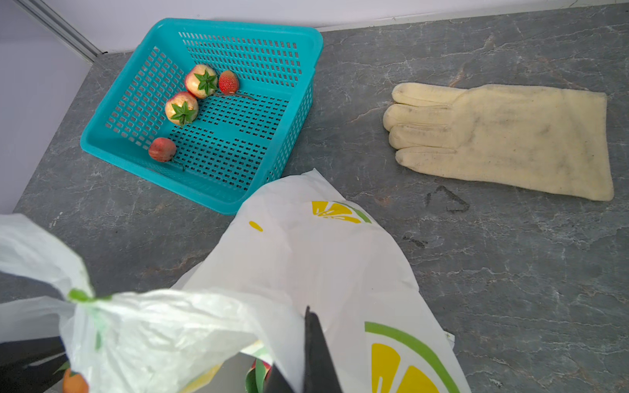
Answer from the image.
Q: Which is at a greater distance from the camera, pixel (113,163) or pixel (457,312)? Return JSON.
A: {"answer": "pixel (113,163)"}
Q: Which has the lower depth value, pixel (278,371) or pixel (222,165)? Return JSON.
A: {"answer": "pixel (278,371)"}
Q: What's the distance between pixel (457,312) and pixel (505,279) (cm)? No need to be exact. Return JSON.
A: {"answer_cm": 6}
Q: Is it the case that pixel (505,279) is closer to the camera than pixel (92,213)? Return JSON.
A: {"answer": true}
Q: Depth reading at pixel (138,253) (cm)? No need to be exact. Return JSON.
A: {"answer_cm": 43}
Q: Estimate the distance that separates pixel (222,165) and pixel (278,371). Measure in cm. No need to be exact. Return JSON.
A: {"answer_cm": 41}
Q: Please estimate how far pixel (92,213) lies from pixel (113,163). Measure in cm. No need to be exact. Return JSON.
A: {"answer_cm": 20}
